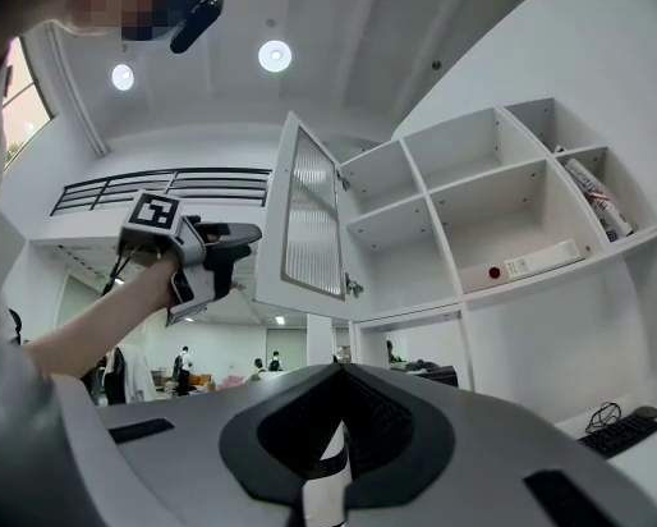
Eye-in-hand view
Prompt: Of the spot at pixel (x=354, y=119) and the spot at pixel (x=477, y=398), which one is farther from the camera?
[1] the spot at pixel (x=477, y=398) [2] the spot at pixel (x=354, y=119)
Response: 2

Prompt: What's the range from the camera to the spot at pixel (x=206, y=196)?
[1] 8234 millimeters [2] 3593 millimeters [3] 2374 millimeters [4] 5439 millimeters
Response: 3

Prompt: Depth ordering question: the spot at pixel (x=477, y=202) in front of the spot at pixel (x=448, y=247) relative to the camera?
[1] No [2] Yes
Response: 1

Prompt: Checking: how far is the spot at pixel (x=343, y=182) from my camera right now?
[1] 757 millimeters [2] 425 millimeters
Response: 1

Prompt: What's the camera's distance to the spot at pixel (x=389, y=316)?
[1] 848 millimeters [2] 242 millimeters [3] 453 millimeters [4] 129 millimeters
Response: 3

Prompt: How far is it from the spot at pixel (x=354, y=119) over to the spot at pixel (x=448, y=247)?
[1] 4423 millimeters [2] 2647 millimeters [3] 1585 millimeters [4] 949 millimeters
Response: 1

